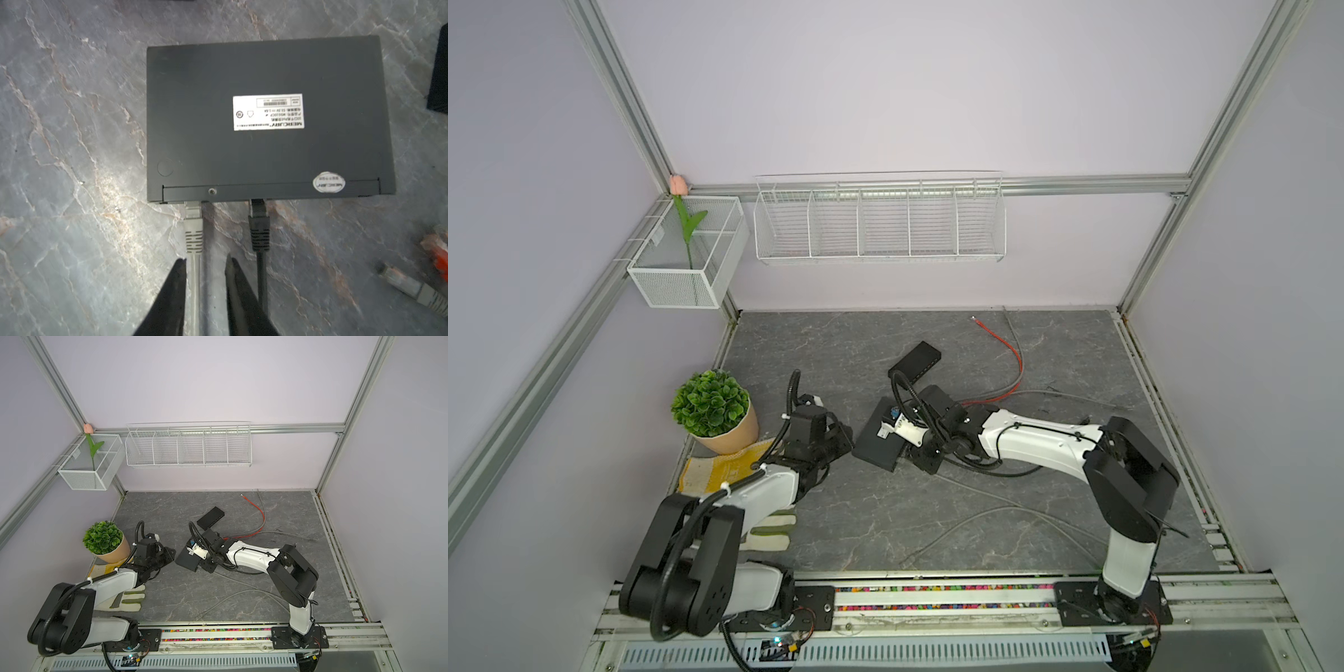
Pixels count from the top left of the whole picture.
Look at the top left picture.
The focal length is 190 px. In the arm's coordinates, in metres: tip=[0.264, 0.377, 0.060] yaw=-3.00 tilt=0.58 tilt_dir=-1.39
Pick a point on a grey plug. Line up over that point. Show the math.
Grey plug: pixel (193, 229)
Going straight down, the gripper lands at: (204, 247)
Error right in the picture ≈ -0.007 m
Error up in the picture ≈ 0.011 m
Picture right, in the arm's axes = (cos(yaw), sin(yaw)) = (cos(-3.00), sin(-3.00)) = (-0.990, -0.141)
Picture up, in the arm's axes = (-sin(yaw), cos(yaw)) = (0.141, -0.990)
Move = error right × picture right + error up × picture up = -0.007 × (-0.990, -0.141) + 0.011 × (0.141, -0.990) = (0.008, -0.010) m
Target = tip + move = (0.264, 0.377) + (0.008, -0.010) = (0.272, 0.367) m
Distance to move = √(0.008² + (-0.010)²) = 0.013 m
Lined up already (within 0.02 m)? 0.013 < 0.02, so yes
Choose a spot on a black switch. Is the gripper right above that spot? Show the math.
Black switch: pixel (268, 116)
Going straight down, the gripper lands at: (204, 247)
Error right in the picture ≈ 0.042 m
Error up in the picture ≈ 0.081 m
Picture right, in the arm's axes = (cos(yaw), sin(yaw)) = (cos(-3.00), sin(-3.00)) = (-0.990, -0.141)
Picture up, in the arm's axes = (-sin(yaw), cos(yaw)) = (0.141, -0.990)
Move = error right × picture right + error up × picture up = 0.042 × (-0.990, -0.141) + 0.081 × (0.141, -0.990) = (-0.030, -0.086) m
Target = tip + move = (0.264, 0.377) + (-0.030, -0.086) = (0.234, 0.291) m
Distance to move = √((-0.030)² + (-0.086)²) = 0.091 m
Lined up (within 0.02 m)? 0.091 ≥ 0.02, so no
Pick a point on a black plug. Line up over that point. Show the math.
Black plug: pixel (259, 229)
Going straight down, the gripper lands at: (204, 247)
Error right in the picture ≈ 0.037 m
Error up in the picture ≈ 0.012 m
Picture right, in the arm's axes = (cos(yaw), sin(yaw)) = (cos(-3.00), sin(-3.00)) = (-0.990, -0.141)
Picture up, in the arm's axes = (-sin(yaw), cos(yaw)) = (0.141, -0.990)
Move = error right × picture right + error up × picture up = 0.037 × (-0.990, -0.141) + 0.012 × (0.141, -0.990) = (-0.035, -0.017) m
Target = tip + move = (0.264, 0.377) + (-0.035, -0.017) = (0.229, 0.360) m
Distance to move = √((-0.035)² + (-0.017)²) = 0.039 m
Lined up already (within 0.02 m)? 0.039 ≥ 0.02, so no
